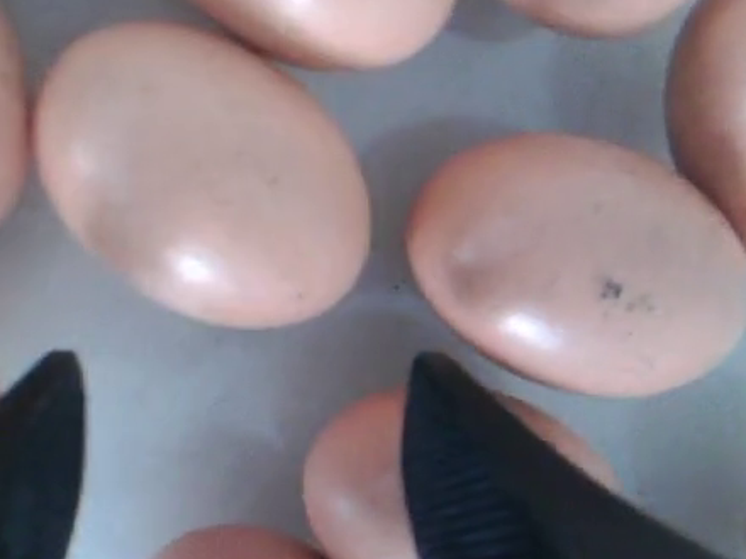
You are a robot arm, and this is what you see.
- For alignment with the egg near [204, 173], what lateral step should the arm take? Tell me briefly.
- 6 mm left, roughly.
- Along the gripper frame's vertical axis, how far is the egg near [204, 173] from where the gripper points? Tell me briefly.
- Target offset 34 mm up.
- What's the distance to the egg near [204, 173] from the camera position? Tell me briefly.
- Somewhere near 112 mm.
